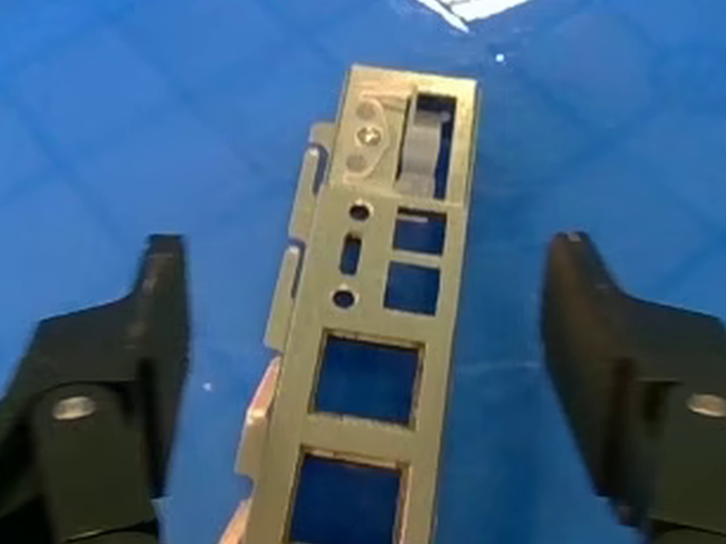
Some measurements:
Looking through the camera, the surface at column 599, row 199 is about 21.8 cm away.
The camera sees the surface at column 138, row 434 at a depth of 12.5 cm.
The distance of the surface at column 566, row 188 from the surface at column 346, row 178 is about 5.5 cm.
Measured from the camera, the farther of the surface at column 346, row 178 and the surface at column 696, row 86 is the surface at column 696, row 86.
